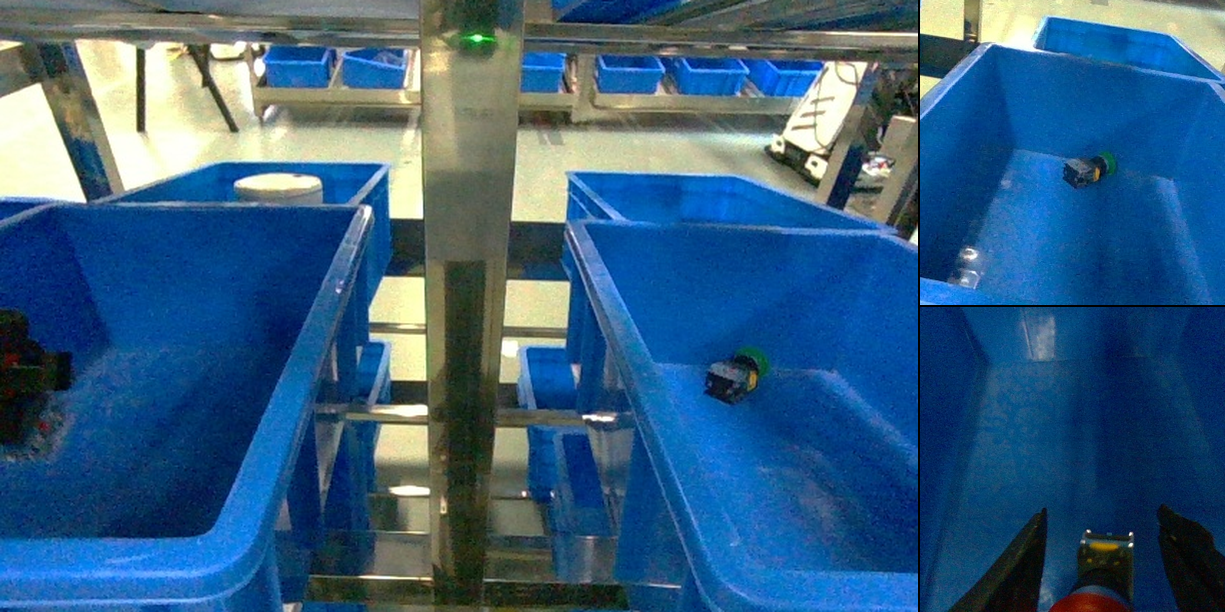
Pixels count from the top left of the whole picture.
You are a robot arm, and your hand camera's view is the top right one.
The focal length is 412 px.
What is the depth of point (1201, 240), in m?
0.503
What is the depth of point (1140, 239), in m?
0.525
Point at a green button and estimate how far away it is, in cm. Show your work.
Position in the image: (1089, 169)
Opposite edges: (1062, 175), (1116, 165)
Apparent size = sqrt((1116 - 1062)**2 + (175 - 165)**2) = 55 px
True size ~ 8.7 cm
Distance = focal length * true size / apparent size = 412 * 8.7 / 55 = 65.2 cm
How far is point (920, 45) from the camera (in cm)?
107.3
